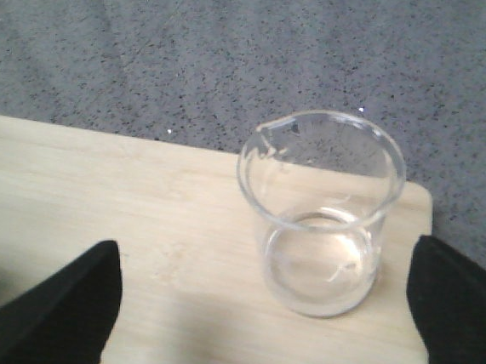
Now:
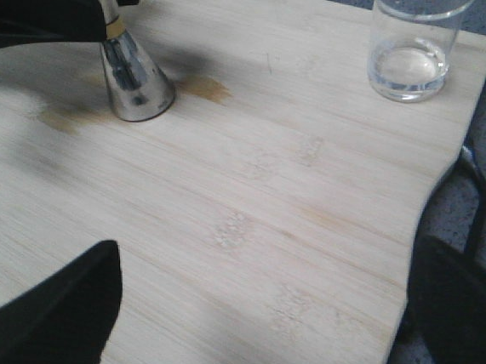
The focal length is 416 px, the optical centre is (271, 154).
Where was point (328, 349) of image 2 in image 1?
out of view
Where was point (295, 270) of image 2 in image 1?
out of view
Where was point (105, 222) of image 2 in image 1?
out of view
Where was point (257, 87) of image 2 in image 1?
hidden
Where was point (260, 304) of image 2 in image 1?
out of view
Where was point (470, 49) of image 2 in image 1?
[399, 206]
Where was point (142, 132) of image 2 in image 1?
out of view
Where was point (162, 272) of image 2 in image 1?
out of view
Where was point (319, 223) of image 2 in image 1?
out of view
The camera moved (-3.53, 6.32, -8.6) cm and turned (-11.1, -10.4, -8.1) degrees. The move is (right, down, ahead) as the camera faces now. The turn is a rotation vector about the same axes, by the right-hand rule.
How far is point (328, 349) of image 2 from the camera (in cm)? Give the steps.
In image 1: out of view, so can't triangulate
Estimated depth ≈ 16.8 cm
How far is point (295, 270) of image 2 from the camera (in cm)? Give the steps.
In image 1: out of view, so can't triangulate
Estimated depth ≈ 18.8 cm
